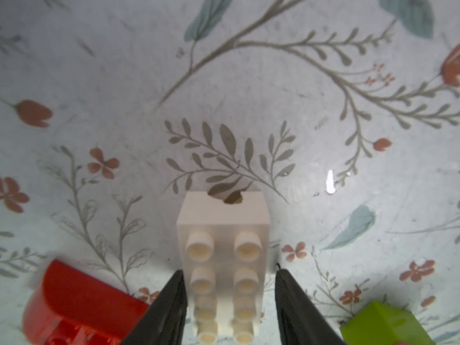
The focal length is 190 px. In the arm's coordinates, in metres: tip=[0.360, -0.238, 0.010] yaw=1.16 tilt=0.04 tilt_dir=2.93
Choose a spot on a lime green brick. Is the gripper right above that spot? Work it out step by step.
Lime green brick: at (383, 325)
Where the gripper would land: (237, 276)
Gap right in the picture ≈ 0.080 m
Gap up in the picture ≈ -0.032 m
Picture right, in the arm's axes = (cos(yaw), sin(yaw)) = (cos(1.16), sin(1.16)) = (0.399, 0.917)
Picture up, in the arm's axes = (-sin(yaw), cos(yaw)) = (-0.917, 0.399)
Move = gap right × picture right + gap up × picture up = 0.080 × (0.399, 0.917) + (-0.032) × (-0.917, 0.399) = (0.061, 0.061) m
Goal = tip + move = (0.360, -0.238) + (0.061, 0.061) = (0.421, -0.177) m
Length of the move = √(0.061² + 0.061²) = 0.086 m
Lined up (within 0.02 m)? 0.086 ≥ 0.02, so no
